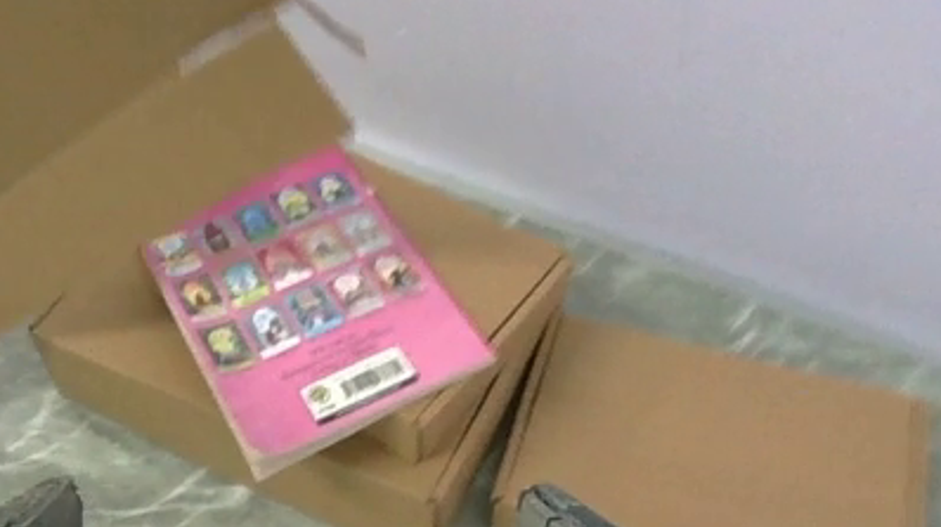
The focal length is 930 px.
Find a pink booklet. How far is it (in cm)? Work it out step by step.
Position in the image: (320, 324)
Edge pixels: (196, 361), (414, 252)
Size in the image = √((414 - 196)² + (361 - 252)²) = 244 px
Physical size ≈ 12.8 cm
Depth = focal length × physical size / size in the image = 930 × 12.8 / 244 = 48.8 cm
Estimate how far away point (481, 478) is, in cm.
52.0
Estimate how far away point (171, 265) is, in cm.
49.9
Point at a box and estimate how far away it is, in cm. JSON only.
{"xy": [776, 478], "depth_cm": 46.8}
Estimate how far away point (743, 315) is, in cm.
57.5
